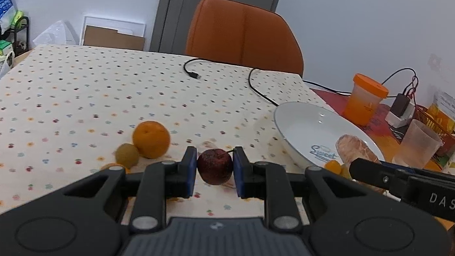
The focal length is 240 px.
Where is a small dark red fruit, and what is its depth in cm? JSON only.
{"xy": [214, 163], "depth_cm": 13.1}
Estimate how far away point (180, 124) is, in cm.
32.8
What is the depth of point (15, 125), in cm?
21.4
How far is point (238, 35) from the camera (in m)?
0.768
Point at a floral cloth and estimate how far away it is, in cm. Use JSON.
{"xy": [55, 119], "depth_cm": 25.5}
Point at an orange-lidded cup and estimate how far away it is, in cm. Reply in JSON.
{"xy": [368, 93], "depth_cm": 48.5}
